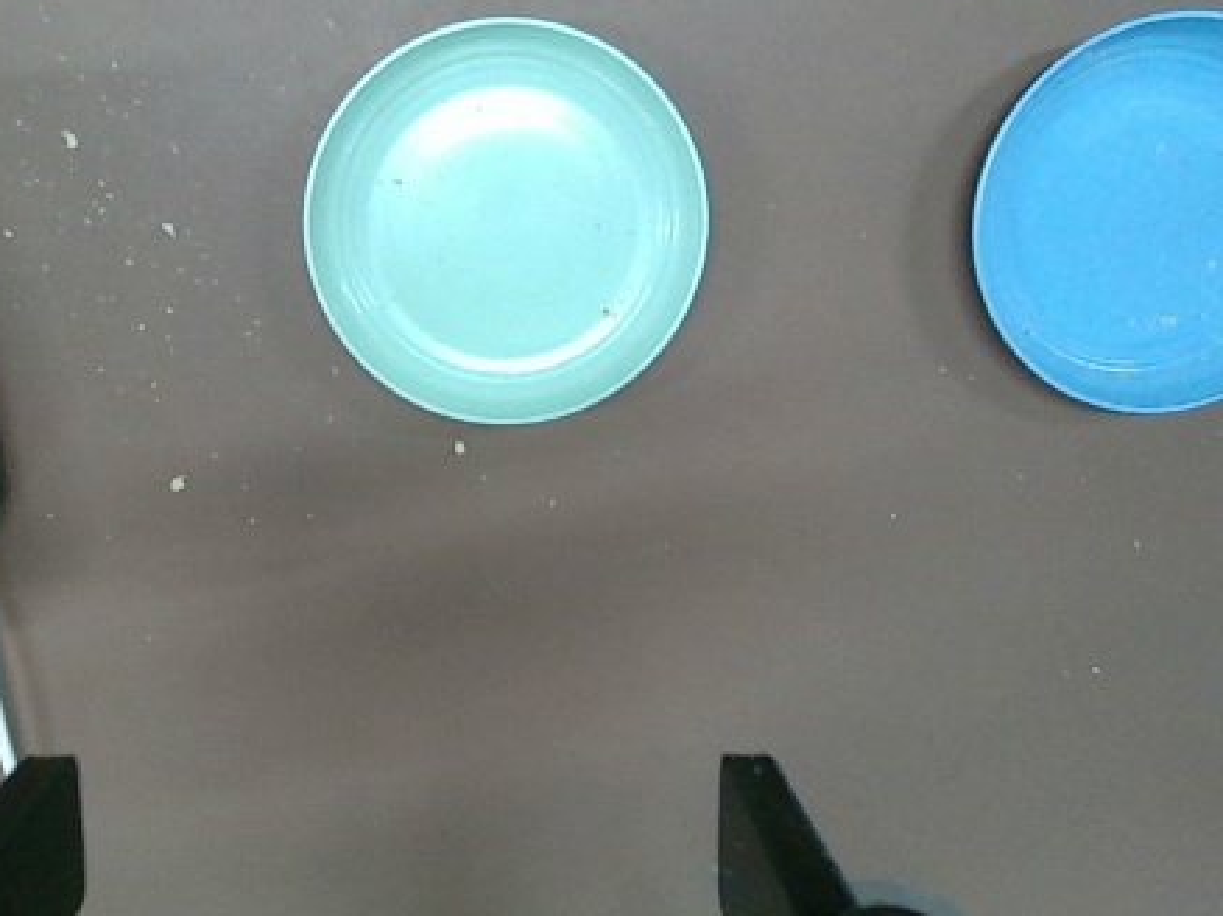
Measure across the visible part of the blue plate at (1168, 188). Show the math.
True size ≈ 19.6 cm
Edges: (1165, 15), (1165, 409)
Apparent size = 409 - 15 = 394 px
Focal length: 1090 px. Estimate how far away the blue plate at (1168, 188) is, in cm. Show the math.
Distance = focal length · true size / apparent size = 1090 · 19.6 / 394 = 54.2 cm
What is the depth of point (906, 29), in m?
0.536
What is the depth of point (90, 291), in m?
0.555
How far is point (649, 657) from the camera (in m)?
0.592
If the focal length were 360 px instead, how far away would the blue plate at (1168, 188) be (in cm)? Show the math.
Distance = focal length · true size / apparent size = 360 · 19.6 / 394 = 17.9 cm
